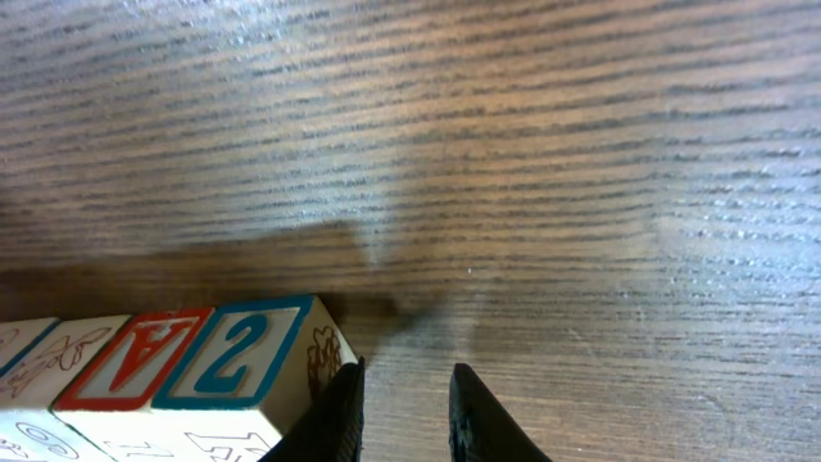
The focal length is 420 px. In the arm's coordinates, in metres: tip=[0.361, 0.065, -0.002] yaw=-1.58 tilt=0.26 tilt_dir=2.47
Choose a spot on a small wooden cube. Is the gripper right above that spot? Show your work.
Small wooden cube: at (39, 438)
Where the gripper would land: (411, 352)
Gap right in the picture ≈ -0.086 m
Gap up in the picture ≈ -0.015 m
Picture right, in the arm's axes = (cos(yaw), sin(yaw)) = (cos(-1.58), sin(-1.58)) = (-0.009, -1.000)
Picture up, in the arm's axes = (-sin(yaw), cos(yaw)) = (1.000, -0.009)
Move = gap right × picture right + gap up × picture up = -0.086 × (-0.009, -1.000) + (-0.015) × (1.000, -0.009) = (-0.014, 0.086) m
New position = tip + move = (0.361, 0.065) + (-0.014, 0.086) = (0.347, 0.151) m
Distance to move = √((-0.014)² + 0.086²) = 0.087 m
Lined up (within 0.02 m)? 0.087 ≥ 0.02, so no
